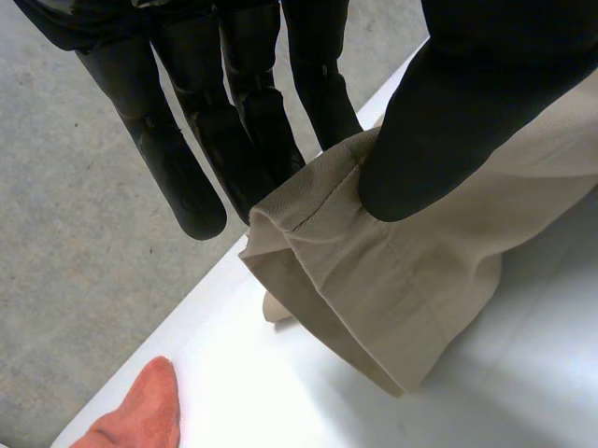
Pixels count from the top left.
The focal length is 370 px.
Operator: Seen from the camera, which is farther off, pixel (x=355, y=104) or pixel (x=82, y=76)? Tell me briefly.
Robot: Of pixel (x=355, y=104) and pixel (x=82, y=76), the more distant from the viewpoint is pixel (x=355, y=104).
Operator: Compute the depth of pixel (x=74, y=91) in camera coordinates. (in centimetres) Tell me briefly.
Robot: From the lens, pixel (x=74, y=91) is about 56.1 centimetres away.
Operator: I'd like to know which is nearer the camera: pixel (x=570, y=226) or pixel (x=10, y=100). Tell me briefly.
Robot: Of pixel (x=570, y=226) and pixel (x=10, y=100), nearest the camera position is pixel (x=570, y=226).
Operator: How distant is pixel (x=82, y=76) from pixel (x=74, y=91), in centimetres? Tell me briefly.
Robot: A string stretched from pixel (x=74, y=91) to pixel (x=82, y=76) would measure 2.7 centimetres.
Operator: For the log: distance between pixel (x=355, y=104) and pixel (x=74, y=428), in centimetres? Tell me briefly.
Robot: The distance of pixel (x=355, y=104) from pixel (x=74, y=428) is about 76.6 centimetres.
